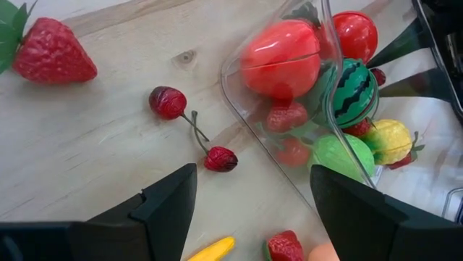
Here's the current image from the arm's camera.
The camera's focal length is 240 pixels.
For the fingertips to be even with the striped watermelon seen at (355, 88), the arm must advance 8.1 cm.
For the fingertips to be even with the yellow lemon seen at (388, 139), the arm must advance 12.4 cm.
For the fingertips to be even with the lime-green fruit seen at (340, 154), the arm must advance 7.5 cm.
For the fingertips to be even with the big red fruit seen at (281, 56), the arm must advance 6.8 cm.
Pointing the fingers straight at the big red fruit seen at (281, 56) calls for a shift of 2.1 cm to the right and 5.0 cm up.
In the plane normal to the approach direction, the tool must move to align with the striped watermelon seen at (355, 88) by 8.2 cm to the right and 2.6 cm up.
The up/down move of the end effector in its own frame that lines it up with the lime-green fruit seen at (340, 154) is 2.5 cm down.
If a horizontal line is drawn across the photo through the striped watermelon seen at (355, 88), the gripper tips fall below it.
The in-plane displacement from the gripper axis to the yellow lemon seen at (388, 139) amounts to 14.7 cm to the right and 3.2 cm down.
